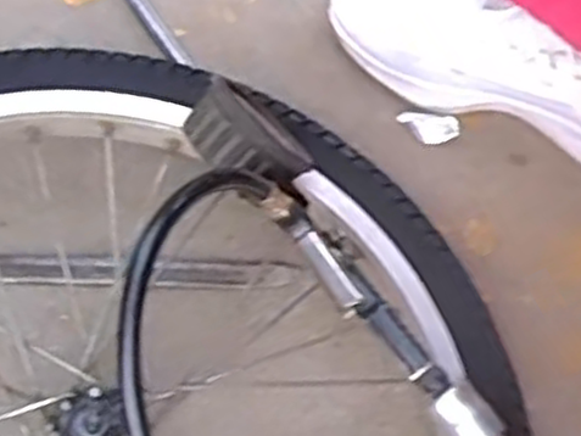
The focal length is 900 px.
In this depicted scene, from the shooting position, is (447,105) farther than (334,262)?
Yes

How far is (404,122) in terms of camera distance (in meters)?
0.612

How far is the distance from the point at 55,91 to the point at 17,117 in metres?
0.027

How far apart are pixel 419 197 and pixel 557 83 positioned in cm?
11.0

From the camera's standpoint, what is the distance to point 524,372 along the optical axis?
55.2cm

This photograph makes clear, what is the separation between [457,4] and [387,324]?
0.227m

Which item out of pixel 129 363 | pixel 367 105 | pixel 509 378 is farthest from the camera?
pixel 367 105

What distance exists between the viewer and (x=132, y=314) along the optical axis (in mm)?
398

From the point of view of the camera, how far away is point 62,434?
41.6 cm

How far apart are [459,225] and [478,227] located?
0.012m

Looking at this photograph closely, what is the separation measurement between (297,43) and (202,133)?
18.2 cm

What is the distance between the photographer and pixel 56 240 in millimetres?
557

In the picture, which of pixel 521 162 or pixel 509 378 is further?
pixel 521 162

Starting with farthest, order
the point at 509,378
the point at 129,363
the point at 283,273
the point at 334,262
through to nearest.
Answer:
the point at 283,273 > the point at 509,378 > the point at 334,262 > the point at 129,363

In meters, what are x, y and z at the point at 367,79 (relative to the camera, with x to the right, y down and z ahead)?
(0.053, -0.096, 0.630)

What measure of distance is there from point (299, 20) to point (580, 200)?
0.231m

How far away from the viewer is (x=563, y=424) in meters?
0.543

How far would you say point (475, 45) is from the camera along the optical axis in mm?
562

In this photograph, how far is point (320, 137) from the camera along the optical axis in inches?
21.72

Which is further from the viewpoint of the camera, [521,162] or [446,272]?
[521,162]

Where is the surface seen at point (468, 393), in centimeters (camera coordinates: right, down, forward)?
(9.3, 9.2, 47.0)

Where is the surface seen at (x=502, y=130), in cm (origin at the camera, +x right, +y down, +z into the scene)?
(14.3, -5.9, 61.6)

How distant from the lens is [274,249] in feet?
1.869
